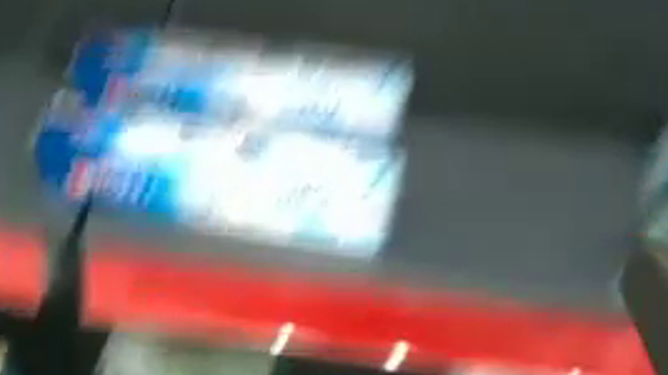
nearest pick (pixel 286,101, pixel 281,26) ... Pixel 286,101
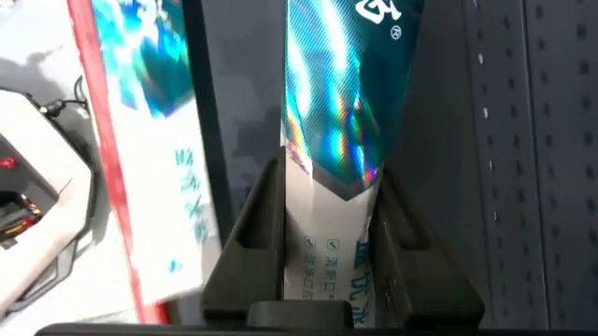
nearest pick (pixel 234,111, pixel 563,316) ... Pixel 234,111
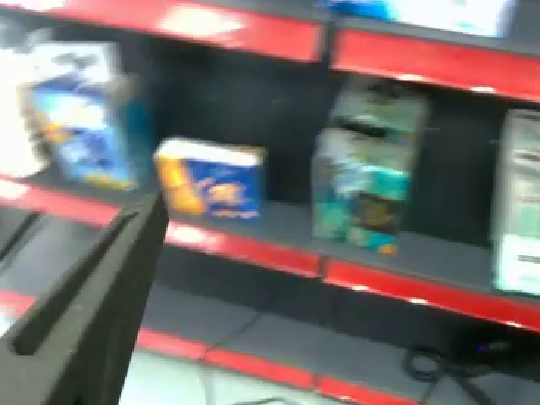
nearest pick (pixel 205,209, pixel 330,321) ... Pixel 205,209
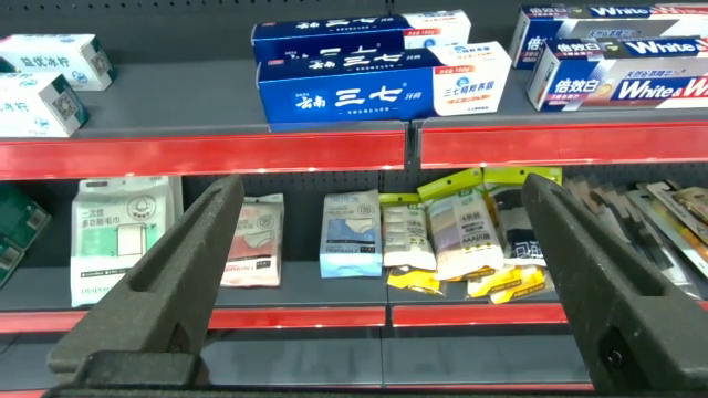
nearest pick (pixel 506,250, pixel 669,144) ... Pixel 669,144
